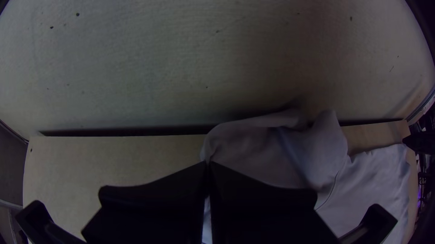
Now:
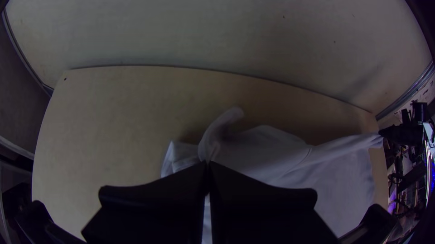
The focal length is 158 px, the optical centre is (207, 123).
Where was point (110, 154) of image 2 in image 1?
out of view
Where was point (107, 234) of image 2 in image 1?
on the gripper
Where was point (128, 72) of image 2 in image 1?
[85, 147]
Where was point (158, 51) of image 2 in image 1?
[117, 109]
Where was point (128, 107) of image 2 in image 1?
[92, 211]
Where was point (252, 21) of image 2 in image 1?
[293, 23]
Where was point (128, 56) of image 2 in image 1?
[83, 118]
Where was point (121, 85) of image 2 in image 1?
[80, 172]
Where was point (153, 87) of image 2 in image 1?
[120, 179]
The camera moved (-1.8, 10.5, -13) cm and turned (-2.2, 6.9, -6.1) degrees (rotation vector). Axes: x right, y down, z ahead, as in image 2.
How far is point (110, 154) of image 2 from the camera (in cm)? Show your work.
Match in image 1: out of view, so can't triangulate
Depth by eye: about 19.6 cm
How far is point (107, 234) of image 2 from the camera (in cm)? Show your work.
Match in image 1: it moves with the camera, so can't triangulate
Depth by eye: about 2.7 cm
